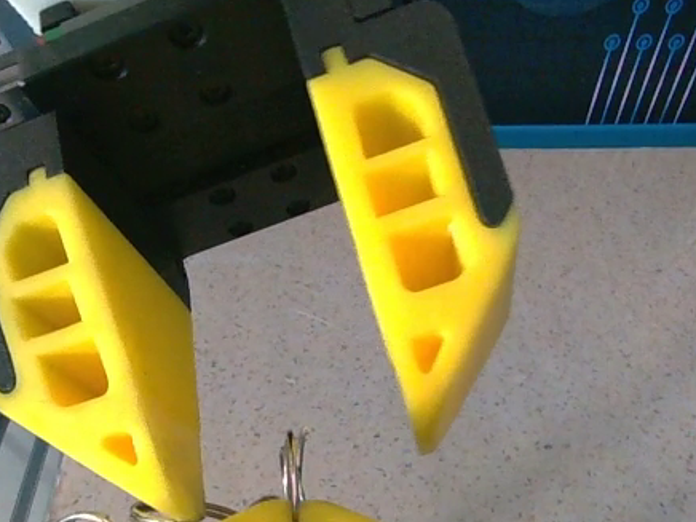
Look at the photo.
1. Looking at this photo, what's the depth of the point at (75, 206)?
About 0.105 meters from the camera.
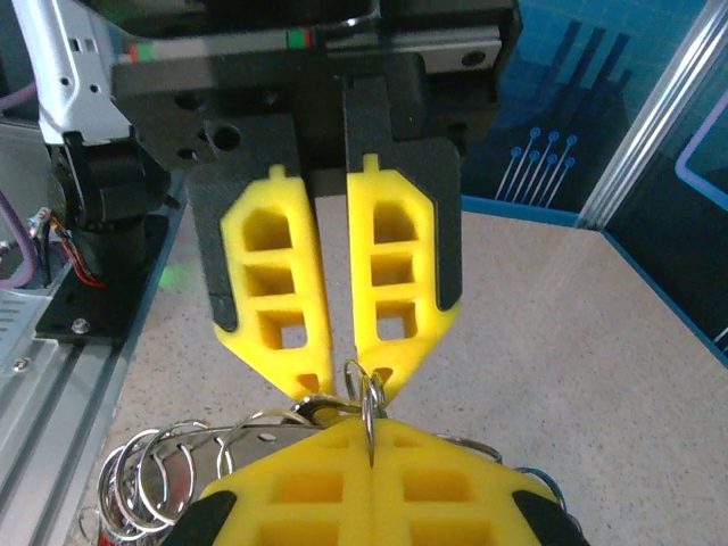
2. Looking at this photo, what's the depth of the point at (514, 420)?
About 0.426 meters from the camera.
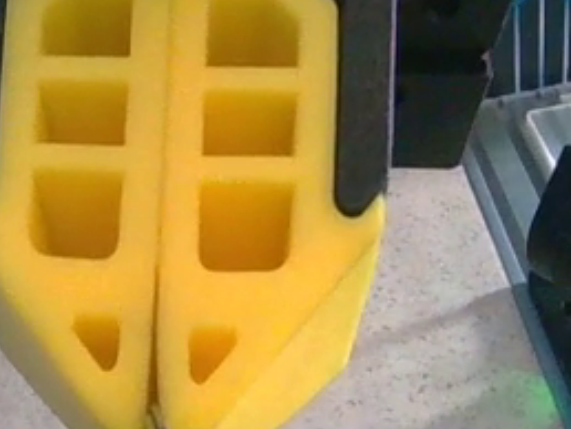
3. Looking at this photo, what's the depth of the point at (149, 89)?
About 0.098 meters from the camera.
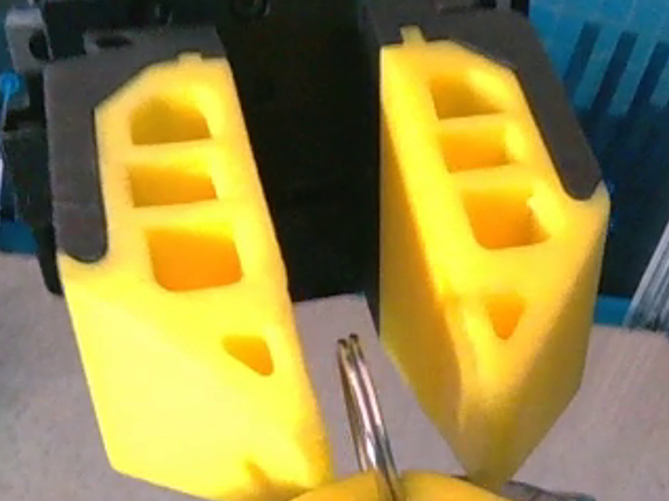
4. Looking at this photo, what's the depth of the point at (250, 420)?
About 0.089 meters from the camera.
